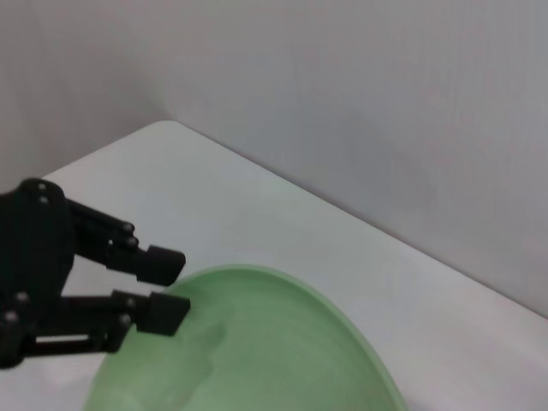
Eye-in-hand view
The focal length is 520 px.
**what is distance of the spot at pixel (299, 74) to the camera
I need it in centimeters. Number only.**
47.0

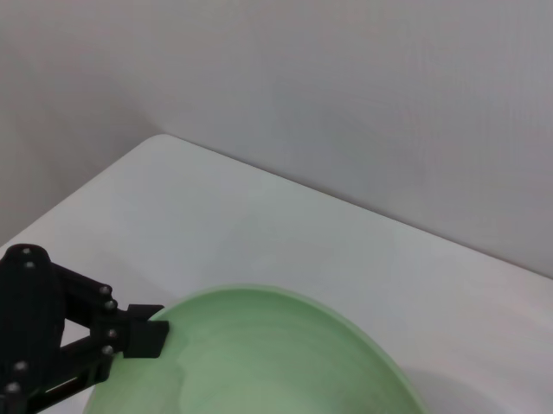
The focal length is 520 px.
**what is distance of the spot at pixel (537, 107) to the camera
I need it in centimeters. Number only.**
33.0

